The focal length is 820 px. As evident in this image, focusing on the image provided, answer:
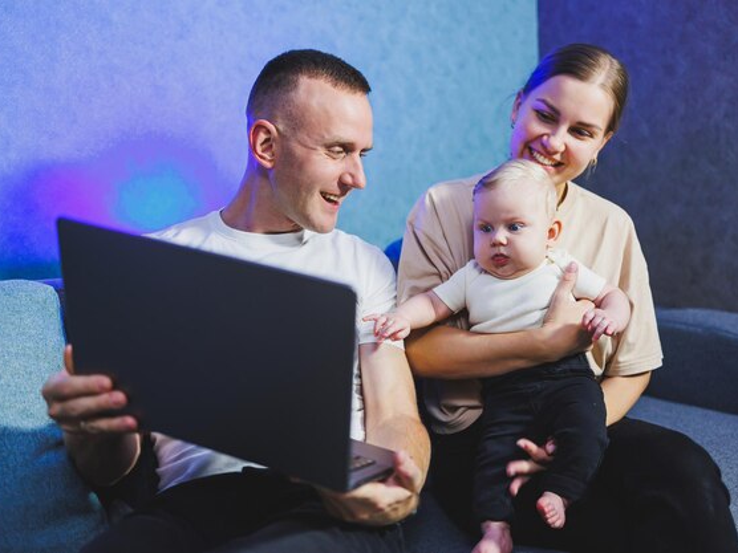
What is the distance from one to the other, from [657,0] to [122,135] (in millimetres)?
1622

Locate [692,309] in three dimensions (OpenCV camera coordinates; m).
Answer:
(0.87, 0.09, 2.18)

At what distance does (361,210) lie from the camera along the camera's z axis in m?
2.31

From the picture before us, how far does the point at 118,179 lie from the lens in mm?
1838

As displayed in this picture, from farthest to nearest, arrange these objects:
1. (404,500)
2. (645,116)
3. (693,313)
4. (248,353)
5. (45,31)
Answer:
(645,116), (693,313), (45,31), (404,500), (248,353)

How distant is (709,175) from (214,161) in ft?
4.70

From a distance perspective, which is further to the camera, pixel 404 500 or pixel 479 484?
pixel 479 484

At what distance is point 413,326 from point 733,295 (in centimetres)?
130

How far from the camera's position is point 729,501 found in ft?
4.50

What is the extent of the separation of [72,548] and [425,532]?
2.06 ft

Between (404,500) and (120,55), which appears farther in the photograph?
(120,55)

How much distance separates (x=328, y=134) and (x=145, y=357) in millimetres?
618

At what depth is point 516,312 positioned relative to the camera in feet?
5.12

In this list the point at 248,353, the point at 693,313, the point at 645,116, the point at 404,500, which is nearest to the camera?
the point at 248,353

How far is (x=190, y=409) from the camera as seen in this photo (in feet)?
3.50

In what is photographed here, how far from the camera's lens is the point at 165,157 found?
191 centimetres

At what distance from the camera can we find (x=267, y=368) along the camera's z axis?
1.01 meters

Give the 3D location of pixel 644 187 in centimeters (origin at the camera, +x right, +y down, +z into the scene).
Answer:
(87, -28, 256)

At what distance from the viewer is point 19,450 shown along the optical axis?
1.38 metres

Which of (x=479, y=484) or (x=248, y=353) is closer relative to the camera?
(x=248, y=353)

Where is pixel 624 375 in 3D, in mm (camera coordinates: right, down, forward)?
(533, 208, 1697)

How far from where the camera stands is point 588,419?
1.41m

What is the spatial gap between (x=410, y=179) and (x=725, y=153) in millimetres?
913
